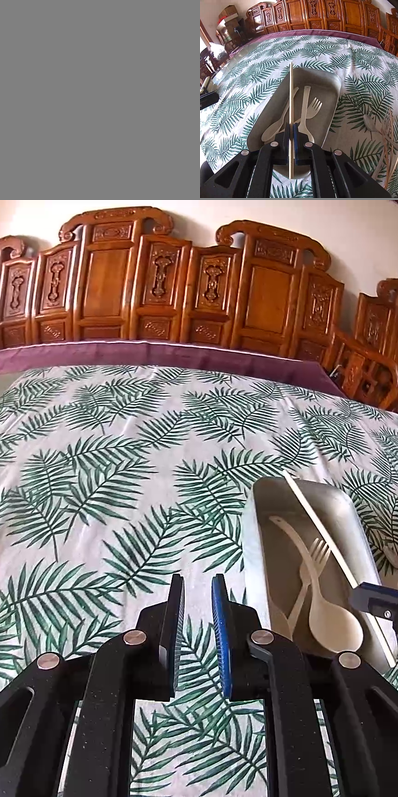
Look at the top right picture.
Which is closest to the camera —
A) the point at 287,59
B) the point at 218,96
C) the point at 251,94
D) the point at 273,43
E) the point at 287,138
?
the point at 287,138

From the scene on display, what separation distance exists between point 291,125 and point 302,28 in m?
1.282

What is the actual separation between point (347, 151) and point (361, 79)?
203mm

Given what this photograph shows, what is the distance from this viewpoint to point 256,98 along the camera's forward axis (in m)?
0.261

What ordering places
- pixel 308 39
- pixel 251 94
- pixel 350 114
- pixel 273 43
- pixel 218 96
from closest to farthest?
pixel 218 96 < pixel 350 114 < pixel 251 94 < pixel 308 39 < pixel 273 43

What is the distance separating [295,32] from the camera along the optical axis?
90.2 cm

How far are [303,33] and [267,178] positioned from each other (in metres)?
1.092

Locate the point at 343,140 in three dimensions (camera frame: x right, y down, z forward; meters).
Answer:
(0.090, 0.081, 0.159)

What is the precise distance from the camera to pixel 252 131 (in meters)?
0.148

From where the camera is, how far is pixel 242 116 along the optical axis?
23.3 centimetres

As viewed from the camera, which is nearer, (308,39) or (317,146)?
(317,146)

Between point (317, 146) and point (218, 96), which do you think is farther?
point (218, 96)

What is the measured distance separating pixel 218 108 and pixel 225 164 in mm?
230

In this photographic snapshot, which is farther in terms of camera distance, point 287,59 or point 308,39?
point 308,39

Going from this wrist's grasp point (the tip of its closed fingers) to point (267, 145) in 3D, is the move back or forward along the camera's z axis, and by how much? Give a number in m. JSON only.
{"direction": "back", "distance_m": 0.055}

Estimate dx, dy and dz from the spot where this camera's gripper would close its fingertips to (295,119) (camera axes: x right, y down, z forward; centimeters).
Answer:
(0.1, 0.4, 7.4)

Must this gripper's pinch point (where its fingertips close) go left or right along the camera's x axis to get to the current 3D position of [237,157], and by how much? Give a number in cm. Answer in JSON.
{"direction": "left", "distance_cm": 3.9}

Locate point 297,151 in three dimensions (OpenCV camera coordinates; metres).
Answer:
(-0.001, 0.045, 0.072)

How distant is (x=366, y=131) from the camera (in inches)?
6.11

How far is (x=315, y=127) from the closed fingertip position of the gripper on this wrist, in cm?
7.4

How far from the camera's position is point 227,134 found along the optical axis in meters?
0.206

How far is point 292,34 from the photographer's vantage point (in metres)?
0.886

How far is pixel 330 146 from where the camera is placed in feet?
0.519

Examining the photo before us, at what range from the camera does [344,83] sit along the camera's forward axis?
235 millimetres

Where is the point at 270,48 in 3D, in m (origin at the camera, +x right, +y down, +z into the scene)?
(-0.159, -0.298, 0.471)

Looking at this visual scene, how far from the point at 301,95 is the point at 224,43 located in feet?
6.089

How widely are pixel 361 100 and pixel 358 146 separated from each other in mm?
113
